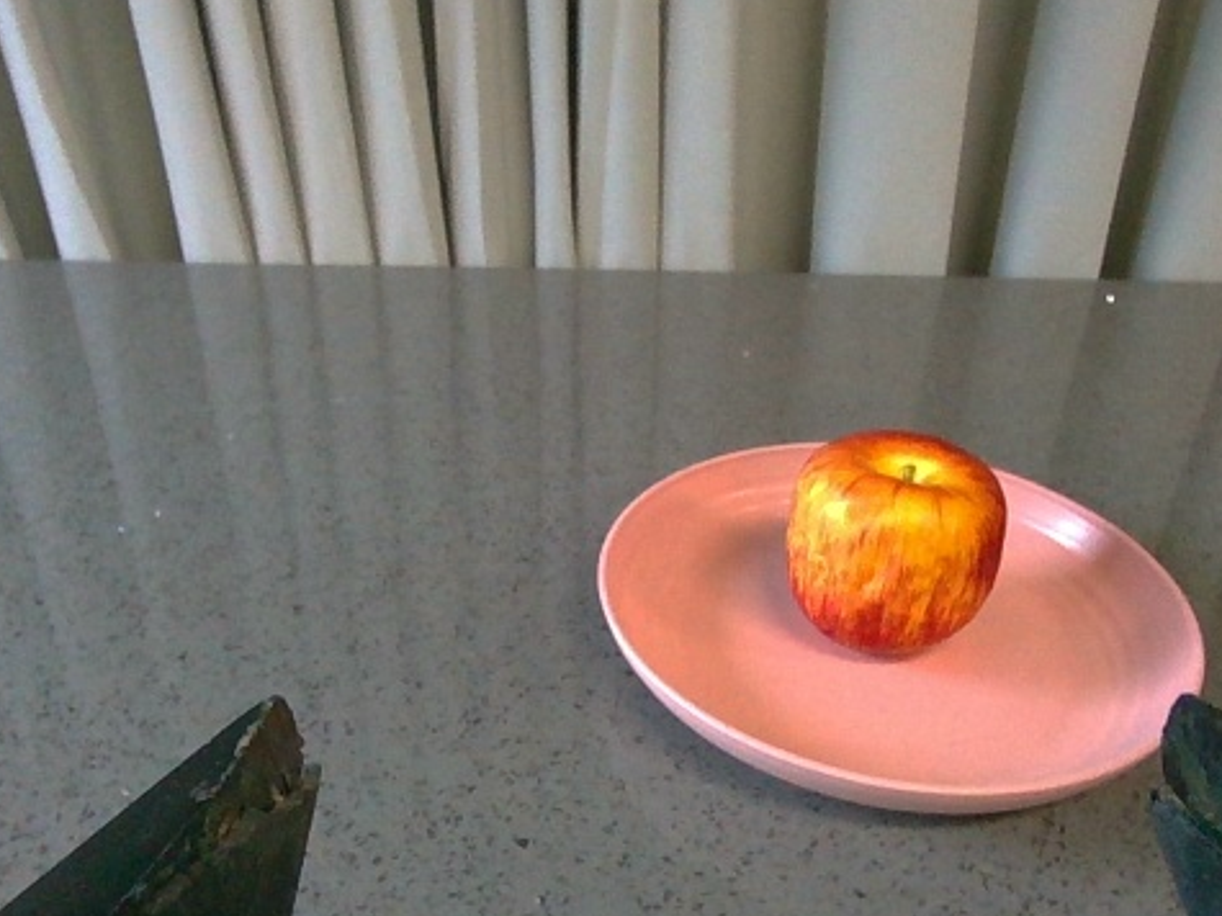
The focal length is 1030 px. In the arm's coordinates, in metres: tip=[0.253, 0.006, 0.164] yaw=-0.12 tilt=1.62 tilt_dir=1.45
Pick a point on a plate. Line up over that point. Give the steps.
Plate: at (1035, 726)
Going straight down, the gripper lands: below the picture
Offset right in the picture ≈ 0.124 m
Offset up in the picture ≈ 0.165 m
Picture right, in the arm's axes = (cos(yaw), sin(yaw)) = (cos(-0.12), sin(-0.12)) = (0.993, -0.120)
Picture up, in the arm's axes = (-sin(yaw), cos(yaw)) = (0.120, 0.993)
Move = offset right × picture right + offset up × picture up = 0.124 × (0.993, -0.120) + 0.165 × (0.120, 0.993) = (0.143, 0.149) m
Target = tip + move = (0.253, 0.006) + (0.143, 0.149) = (0.396, 0.155) m
Length of the move = √(0.143² + 0.149²) = 0.207 m
Lined up already (within 0.02 m)? 0.207 ≥ 0.02, so no
